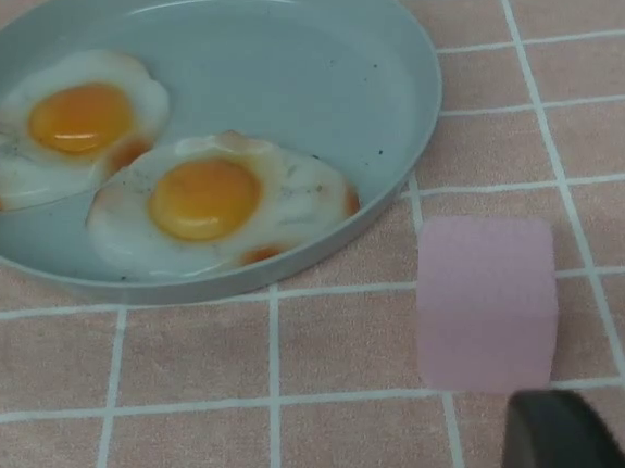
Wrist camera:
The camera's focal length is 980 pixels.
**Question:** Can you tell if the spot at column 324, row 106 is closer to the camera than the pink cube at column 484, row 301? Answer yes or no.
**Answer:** No

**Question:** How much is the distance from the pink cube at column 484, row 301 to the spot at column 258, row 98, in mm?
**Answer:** 152

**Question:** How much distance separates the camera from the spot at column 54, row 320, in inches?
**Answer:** 12.2

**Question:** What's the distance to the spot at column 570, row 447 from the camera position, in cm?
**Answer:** 9.8

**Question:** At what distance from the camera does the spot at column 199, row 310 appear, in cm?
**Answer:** 30.9

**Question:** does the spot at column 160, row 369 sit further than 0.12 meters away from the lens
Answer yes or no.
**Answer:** Yes

